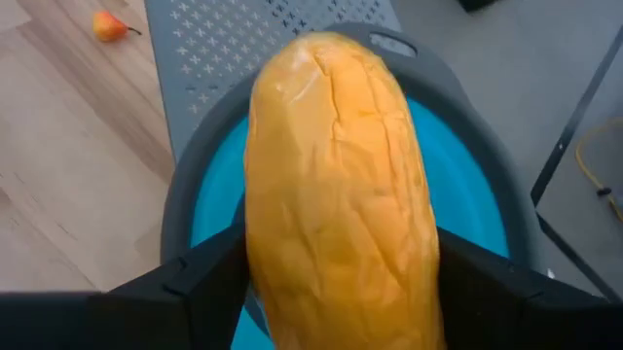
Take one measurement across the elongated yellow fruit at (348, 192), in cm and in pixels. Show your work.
Real span ~ 4.8 cm
Endpoints: (246, 199), (426, 188)
Span in the image = sqrt((426 - 246)**2 + (199 - 188)**2) = 180 px
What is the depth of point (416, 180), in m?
0.082
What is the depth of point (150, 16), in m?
0.248
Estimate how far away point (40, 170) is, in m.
0.321
